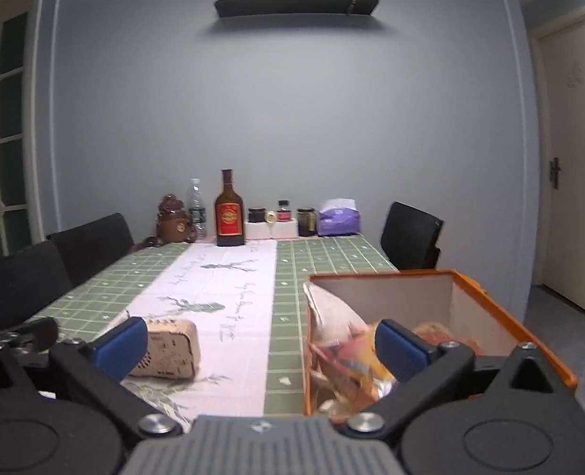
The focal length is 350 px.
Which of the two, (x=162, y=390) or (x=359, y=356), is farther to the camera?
(x=162, y=390)

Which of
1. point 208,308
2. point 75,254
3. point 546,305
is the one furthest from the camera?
point 546,305

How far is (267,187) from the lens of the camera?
4.220 feet

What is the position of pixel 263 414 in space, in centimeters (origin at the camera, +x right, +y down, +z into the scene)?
(-2.9, 19.6, 35.6)

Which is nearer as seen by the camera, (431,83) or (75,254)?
(75,254)

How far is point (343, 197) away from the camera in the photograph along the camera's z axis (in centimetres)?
130.4

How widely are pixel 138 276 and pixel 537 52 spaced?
297.7 cm

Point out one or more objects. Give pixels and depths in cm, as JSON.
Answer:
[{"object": "orange cardboard box", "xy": [500, 314], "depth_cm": 32.3}]

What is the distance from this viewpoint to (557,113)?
2.068 metres

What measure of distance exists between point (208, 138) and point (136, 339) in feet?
4.018

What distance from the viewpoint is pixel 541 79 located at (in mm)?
2007

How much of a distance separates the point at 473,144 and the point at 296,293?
1.040 m

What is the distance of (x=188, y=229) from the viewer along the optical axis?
1.230m

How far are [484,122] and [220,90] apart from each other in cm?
106.9

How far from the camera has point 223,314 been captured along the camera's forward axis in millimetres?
627

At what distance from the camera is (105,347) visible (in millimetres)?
95

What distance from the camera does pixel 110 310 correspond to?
629 mm

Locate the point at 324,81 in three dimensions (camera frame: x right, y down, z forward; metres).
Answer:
(0.127, -0.576, 1.217)
